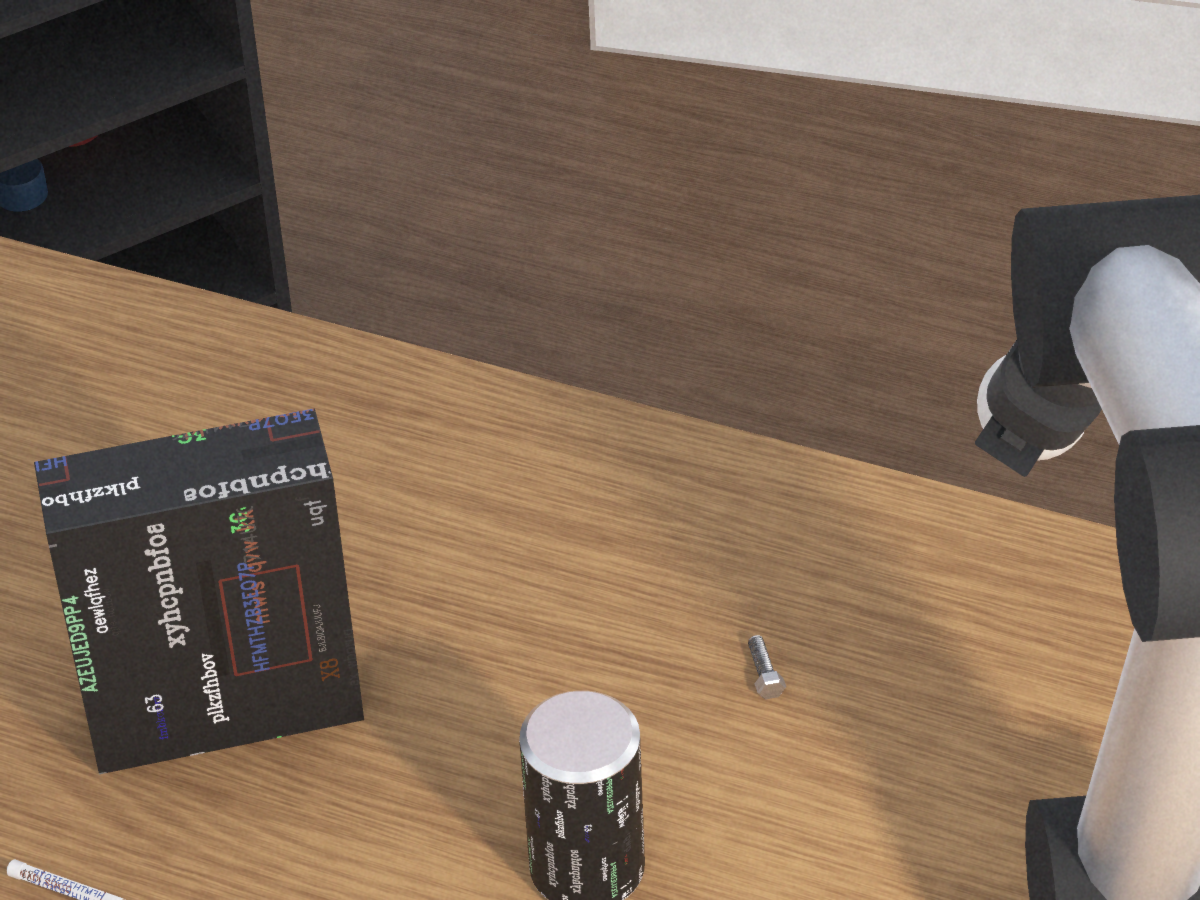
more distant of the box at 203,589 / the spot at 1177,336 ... box at 203,589
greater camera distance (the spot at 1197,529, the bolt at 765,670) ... bolt at 765,670
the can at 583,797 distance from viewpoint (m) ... 1.78
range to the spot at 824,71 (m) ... 3.56
